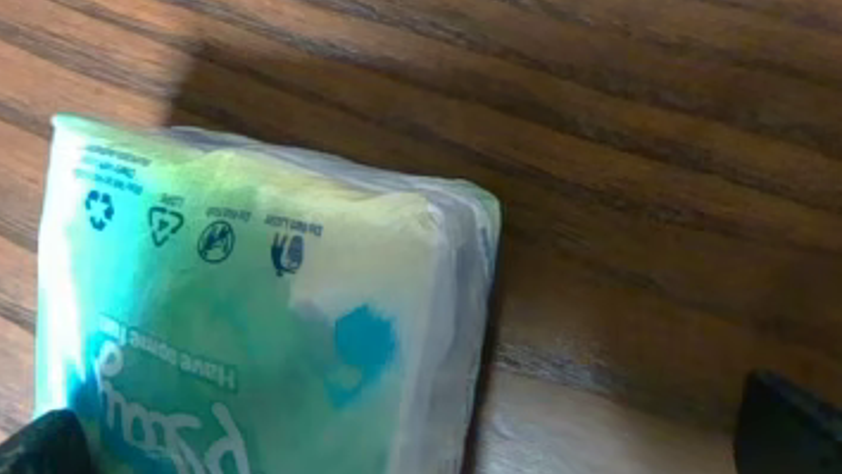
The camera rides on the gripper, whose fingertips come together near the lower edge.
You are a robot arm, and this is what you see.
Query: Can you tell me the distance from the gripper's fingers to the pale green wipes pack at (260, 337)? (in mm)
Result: Approx. 26 millimetres
